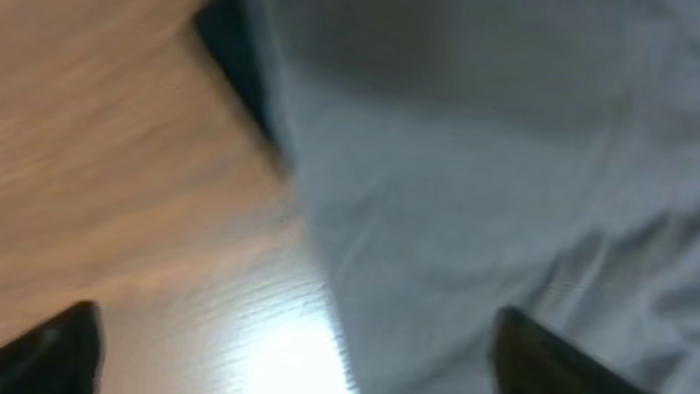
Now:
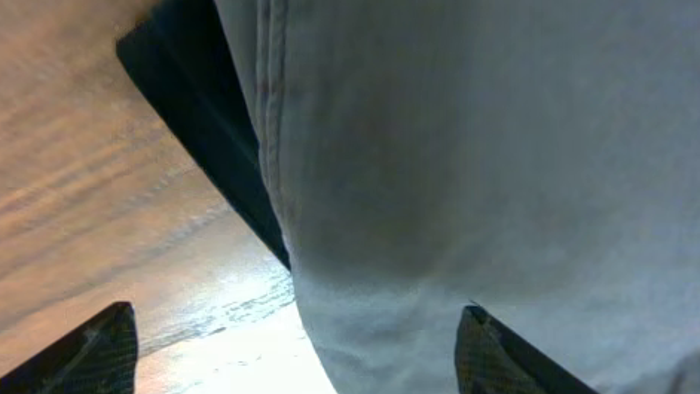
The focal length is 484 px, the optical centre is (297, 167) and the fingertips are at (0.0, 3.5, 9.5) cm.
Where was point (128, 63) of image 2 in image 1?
[202, 28]
